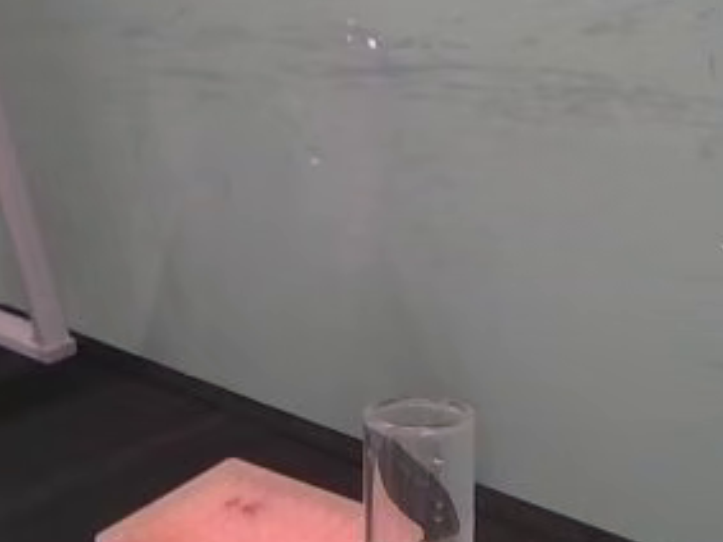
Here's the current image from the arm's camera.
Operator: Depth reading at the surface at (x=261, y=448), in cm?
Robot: It's roughly 59.4 cm from the lens.
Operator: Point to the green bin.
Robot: I can't answer that: there isn't a green bin in the photo.
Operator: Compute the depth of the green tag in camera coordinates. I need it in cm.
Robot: I can't tell, because I don't see any green tag.
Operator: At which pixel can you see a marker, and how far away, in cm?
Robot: I can't find the marker in this picture.
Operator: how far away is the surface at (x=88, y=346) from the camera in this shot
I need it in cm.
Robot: Somewhere near 77.3 cm.
